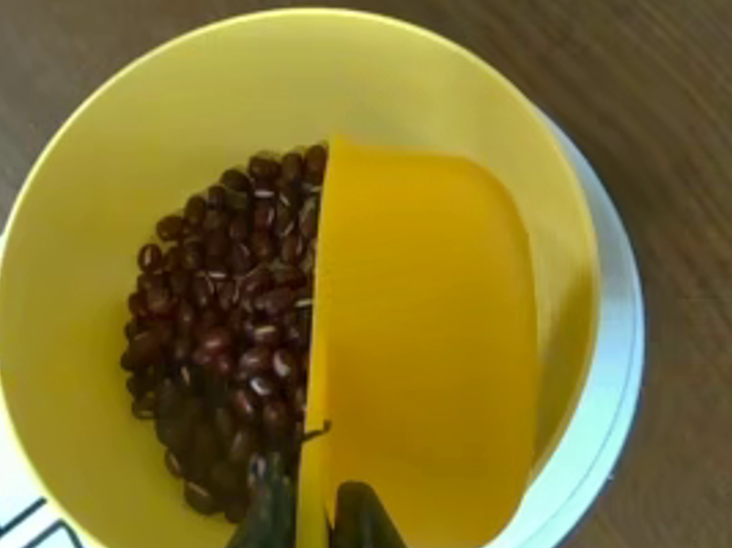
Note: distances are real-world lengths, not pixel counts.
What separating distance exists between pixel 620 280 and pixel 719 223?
0.060m

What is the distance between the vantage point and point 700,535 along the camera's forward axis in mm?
232

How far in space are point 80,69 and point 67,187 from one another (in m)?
0.116

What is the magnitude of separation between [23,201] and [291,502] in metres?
0.121

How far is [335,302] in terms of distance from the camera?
4.49 inches

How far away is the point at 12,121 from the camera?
28.8cm

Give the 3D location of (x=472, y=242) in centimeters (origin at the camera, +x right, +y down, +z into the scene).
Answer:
(1.5, -0.5, 12.3)

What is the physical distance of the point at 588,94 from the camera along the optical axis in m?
0.271

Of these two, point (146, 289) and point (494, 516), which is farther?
point (146, 289)

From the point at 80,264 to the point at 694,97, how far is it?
7.25 inches

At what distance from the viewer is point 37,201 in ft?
0.608

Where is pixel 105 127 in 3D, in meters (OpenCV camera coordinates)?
(-0.058, -0.032, 0.192)

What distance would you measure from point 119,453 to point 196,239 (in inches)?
2.16

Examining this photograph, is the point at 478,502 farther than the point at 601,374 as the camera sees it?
No

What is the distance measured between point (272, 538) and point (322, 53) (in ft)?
0.448

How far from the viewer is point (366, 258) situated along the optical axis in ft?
0.385

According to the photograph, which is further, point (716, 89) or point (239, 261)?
point (716, 89)

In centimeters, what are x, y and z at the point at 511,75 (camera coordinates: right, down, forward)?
(4.5, -6.2, 27.5)

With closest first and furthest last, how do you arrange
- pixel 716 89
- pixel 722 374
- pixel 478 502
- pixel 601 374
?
pixel 478 502 < pixel 601 374 < pixel 722 374 < pixel 716 89

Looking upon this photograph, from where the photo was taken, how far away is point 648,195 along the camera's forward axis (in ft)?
0.851

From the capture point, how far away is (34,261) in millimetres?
187

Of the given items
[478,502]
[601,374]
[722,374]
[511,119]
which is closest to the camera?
[478,502]

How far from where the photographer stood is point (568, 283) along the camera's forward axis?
17.5 centimetres
